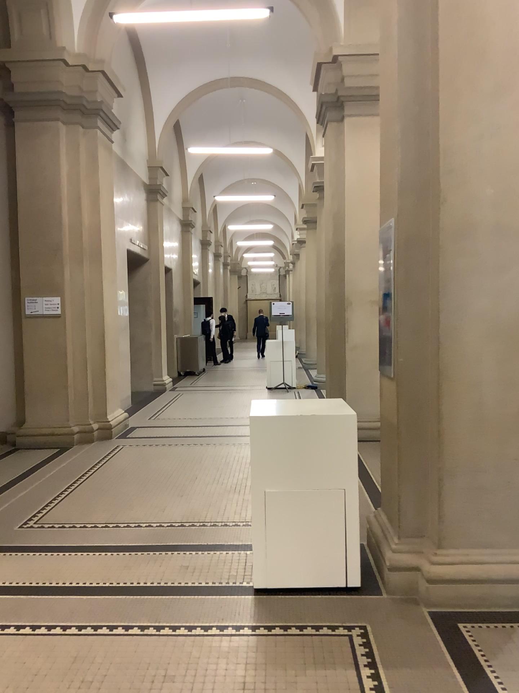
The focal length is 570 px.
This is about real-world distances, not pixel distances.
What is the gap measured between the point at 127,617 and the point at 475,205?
279cm

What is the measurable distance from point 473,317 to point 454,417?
0.55 meters

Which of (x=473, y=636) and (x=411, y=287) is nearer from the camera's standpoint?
(x=473, y=636)

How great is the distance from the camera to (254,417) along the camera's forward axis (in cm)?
329

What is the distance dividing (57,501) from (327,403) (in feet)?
8.81

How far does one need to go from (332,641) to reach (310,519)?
0.65 meters

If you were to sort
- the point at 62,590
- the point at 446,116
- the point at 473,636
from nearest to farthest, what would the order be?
the point at 473,636 → the point at 446,116 → the point at 62,590

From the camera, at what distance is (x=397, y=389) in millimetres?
3330

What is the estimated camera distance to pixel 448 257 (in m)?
3.08

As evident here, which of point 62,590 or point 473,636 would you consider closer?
point 473,636

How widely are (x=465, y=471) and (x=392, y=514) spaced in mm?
534

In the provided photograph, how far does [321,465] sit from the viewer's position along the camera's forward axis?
3188 millimetres

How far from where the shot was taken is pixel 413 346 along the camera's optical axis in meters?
3.23

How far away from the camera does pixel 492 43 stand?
2.96 metres

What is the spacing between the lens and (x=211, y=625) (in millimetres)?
2850

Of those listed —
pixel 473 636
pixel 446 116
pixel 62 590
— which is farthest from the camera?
pixel 62 590

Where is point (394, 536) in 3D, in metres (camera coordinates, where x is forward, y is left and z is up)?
(3.27, -0.78, -1.12)

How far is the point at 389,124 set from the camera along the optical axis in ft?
10.4

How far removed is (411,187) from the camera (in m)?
3.13

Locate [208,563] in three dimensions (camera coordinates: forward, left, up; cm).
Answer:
(355, 31, -138)

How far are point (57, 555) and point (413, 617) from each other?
2.26 m

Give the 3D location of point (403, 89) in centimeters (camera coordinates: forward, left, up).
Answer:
(313, -79, 136)
